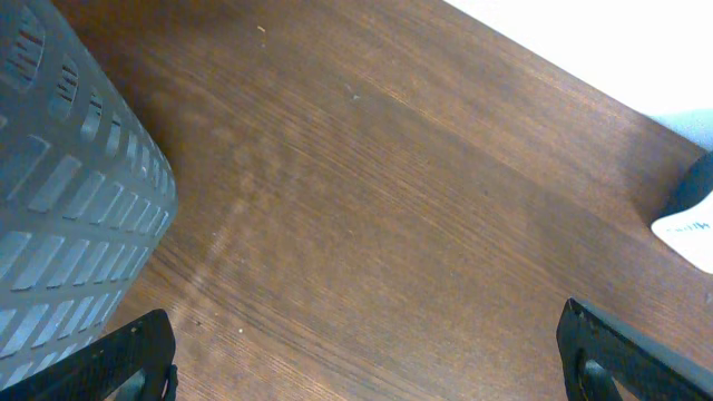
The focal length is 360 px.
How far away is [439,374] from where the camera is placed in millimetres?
335

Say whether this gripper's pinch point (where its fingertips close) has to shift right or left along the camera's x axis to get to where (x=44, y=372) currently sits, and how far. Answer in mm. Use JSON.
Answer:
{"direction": "left", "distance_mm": 55}

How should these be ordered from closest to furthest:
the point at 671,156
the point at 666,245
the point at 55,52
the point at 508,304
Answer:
1. the point at 55,52
2. the point at 508,304
3. the point at 666,245
4. the point at 671,156

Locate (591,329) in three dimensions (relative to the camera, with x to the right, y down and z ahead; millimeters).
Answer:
(50, 27, 77)

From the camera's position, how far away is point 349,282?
0.34 metres

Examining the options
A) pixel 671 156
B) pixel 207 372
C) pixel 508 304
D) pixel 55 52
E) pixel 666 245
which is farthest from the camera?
pixel 671 156

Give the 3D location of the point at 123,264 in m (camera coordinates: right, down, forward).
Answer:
(-0.176, 0.048, 0.270)

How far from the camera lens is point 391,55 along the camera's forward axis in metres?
0.41

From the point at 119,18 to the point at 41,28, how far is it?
30.9 centimetres

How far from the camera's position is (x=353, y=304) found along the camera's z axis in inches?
13.40

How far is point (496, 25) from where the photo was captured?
1.398ft

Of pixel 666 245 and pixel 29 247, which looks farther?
pixel 666 245

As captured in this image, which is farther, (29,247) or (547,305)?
(547,305)

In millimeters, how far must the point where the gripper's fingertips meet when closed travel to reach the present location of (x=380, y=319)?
258

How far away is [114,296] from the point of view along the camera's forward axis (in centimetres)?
28.5

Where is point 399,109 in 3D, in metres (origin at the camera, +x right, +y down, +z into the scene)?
(0.046, -0.099, 0.391)

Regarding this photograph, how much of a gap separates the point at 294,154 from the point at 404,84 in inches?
5.73

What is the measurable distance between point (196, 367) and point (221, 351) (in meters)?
0.02

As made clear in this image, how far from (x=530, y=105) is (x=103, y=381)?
446mm

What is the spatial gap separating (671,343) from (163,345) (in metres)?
0.48

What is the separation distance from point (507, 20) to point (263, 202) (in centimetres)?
34.3

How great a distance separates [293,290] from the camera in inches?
13.26

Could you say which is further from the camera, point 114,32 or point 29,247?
point 114,32

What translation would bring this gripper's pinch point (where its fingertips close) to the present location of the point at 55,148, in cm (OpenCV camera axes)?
(-12.3, -5.5, 5.2)

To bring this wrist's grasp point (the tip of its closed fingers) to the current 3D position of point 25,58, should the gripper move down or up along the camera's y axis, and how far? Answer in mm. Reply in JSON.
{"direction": "up", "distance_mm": 83}

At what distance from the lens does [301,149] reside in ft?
1.21

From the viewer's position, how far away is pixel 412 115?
1.284 feet
